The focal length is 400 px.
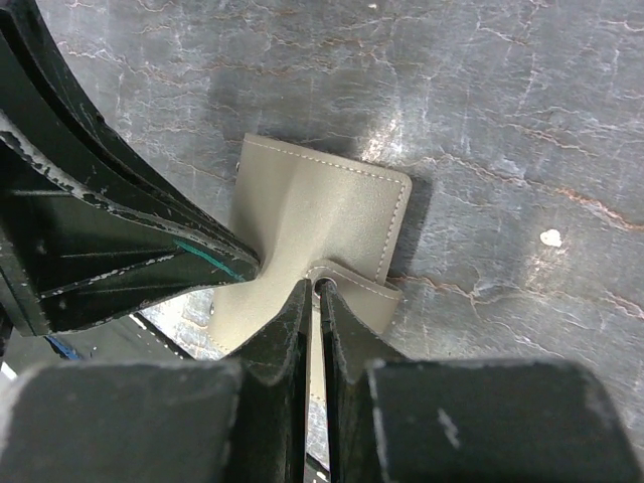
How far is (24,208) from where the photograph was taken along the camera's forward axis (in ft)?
0.371

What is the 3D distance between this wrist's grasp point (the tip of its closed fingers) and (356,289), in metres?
0.018

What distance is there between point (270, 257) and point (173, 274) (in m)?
0.041

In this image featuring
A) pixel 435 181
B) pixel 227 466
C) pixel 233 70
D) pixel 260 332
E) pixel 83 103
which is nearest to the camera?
pixel 227 466

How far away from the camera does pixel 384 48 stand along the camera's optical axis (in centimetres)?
15.7

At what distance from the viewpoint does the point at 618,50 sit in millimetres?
127

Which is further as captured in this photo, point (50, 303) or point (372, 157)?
point (372, 157)

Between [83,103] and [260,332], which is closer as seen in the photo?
[260,332]

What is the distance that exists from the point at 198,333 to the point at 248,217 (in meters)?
0.082

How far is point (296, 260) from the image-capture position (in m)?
0.169

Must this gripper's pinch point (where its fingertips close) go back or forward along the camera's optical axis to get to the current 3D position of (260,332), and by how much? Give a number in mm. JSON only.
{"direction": "back", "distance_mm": 53}

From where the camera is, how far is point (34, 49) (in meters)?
0.102

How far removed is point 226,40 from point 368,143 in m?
0.087

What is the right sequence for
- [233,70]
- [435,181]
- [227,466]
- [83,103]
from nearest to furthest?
1. [227,466]
2. [83,103]
3. [435,181]
4. [233,70]

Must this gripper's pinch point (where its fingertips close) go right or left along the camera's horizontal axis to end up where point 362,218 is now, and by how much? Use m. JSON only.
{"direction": "right", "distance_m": 0.019}

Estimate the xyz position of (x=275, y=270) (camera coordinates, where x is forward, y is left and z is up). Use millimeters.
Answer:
(175, 20, -12)

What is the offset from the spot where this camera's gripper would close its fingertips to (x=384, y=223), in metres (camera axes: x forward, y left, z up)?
(0.002, -0.027, 0.025)

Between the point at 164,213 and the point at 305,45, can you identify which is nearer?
the point at 164,213

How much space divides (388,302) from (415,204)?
4.1cm

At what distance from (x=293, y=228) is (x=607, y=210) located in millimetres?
115

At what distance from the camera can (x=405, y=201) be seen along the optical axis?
14.7 centimetres

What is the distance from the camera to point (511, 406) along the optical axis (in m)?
0.032

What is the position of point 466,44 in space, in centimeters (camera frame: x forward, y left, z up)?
(14.4, -5.4, 7.3)

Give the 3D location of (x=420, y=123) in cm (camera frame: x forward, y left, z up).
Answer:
(15.5, -3.9, 4.7)

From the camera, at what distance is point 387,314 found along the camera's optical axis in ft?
0.522

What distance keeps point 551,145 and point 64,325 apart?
18.5 centimetres

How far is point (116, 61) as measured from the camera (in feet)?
0.709
